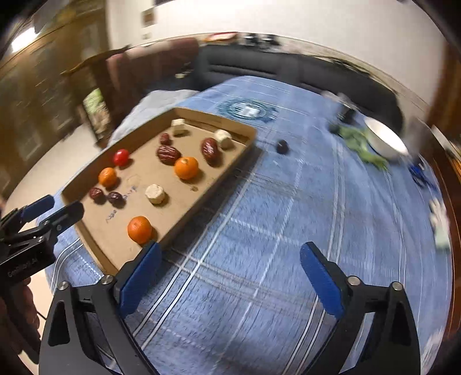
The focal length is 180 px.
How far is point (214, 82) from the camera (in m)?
1.31
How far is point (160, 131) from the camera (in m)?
0.34
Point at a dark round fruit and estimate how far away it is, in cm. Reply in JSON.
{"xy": [282, 146], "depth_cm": 29.8}
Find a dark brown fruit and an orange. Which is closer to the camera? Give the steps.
Dark brown fruit: at (167, 154), depth: about 26.6 cm
Orange: at (140, 228), depth: about 17.8 cm
Depths: 17.8 < 26.6
Closer: orange
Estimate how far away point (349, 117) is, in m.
0.40
